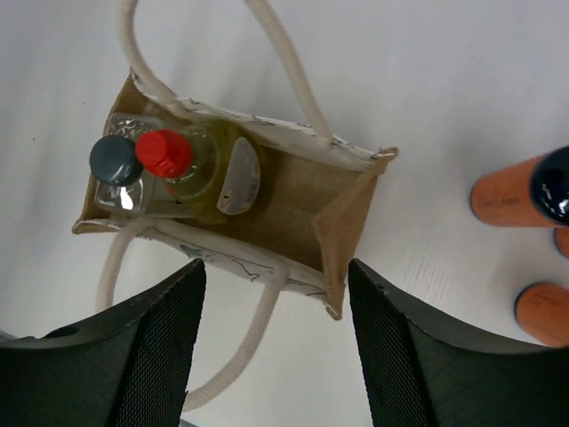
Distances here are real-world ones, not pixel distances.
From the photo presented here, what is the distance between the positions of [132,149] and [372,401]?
0.212 metres

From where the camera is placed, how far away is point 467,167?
1.189 ft

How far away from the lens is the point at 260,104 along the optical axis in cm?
40.5

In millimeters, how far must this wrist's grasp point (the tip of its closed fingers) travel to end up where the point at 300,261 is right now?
240

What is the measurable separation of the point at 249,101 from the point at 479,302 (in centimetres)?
33.4

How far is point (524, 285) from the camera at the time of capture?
1.149 ft

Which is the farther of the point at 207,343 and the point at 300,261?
the point at 207,343

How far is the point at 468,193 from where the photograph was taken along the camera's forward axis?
14.24 inches

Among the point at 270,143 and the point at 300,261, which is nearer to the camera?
the point at 270,143

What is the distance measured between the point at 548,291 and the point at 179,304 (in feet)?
1.148

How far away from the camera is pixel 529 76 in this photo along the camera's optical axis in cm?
35.3

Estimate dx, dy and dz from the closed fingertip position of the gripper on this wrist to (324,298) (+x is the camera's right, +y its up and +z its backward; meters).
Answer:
(0.031, -0.036, -0.088)

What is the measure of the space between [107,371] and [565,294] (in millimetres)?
364

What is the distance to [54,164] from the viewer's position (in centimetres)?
45.5

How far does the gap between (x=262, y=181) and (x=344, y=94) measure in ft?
0.435

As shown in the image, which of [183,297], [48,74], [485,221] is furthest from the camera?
[48,74]

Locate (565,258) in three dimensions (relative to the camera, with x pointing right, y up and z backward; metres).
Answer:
(0.281, -0.042, -0.344)

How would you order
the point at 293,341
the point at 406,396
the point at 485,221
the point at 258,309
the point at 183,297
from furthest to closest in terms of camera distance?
1. the point at 293,341
2. the point at 485,221
3. the point at 258,309
4. the point at 183,297
5. the point at 406,396

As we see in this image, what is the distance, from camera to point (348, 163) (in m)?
0.315

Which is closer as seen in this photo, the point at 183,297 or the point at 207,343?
the point at 183,297

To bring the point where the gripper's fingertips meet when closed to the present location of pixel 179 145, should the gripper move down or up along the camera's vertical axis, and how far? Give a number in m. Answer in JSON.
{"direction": "up", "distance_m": 0.064}

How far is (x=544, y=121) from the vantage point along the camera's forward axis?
13.76 inches

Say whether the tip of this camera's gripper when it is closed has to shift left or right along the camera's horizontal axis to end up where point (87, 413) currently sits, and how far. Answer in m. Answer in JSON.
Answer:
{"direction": "left", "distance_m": 0.032}

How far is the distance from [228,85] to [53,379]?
405mm

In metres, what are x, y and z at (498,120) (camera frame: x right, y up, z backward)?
(0.222, 0.099, -0.357)

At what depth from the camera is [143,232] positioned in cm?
26.5

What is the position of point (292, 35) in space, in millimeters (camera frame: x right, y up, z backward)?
(9, 209, -400)
